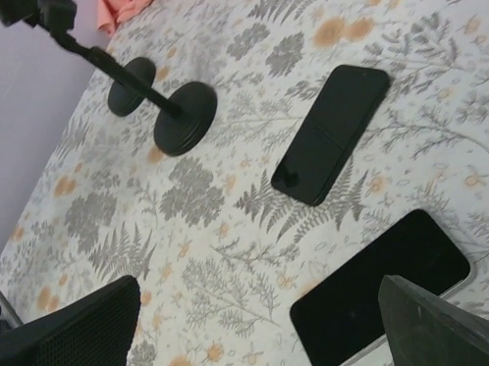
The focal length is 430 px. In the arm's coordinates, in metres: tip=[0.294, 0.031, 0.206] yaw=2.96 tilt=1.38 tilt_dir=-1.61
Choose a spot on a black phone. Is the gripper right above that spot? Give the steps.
Black phone: pixel (355, 87)
Where the gripper would land: (438, 359)
Offset right in the image ≈ -0.028 m
Offset up in the image ≈ 0.257 m
Image right, in the arm's axes = (cos(yaw), sin(yaw)) = (cos(2.96), sin(2.96)) = (-0.984, 0.181)
Image up, in the arm's axes = (-sin(yaw), cos(yaw)) = (-0.181, -0.984)
Move = offset right × image right + offset up × image up = -0.028 × (-0.984, 0.181) + 0.257 × (-0.181, -0.984) = (-0.019, -0.258) m
Goal = tip + move = (0.294, 0.031) + (-0.019, -0.258) = (0.275, -0.227) m
Length of the move = √((-0.019)² + (-0.258)²) = 0.259 m
Lined up (within 0.02 m)? 0.259 ≥ 0.02, so no
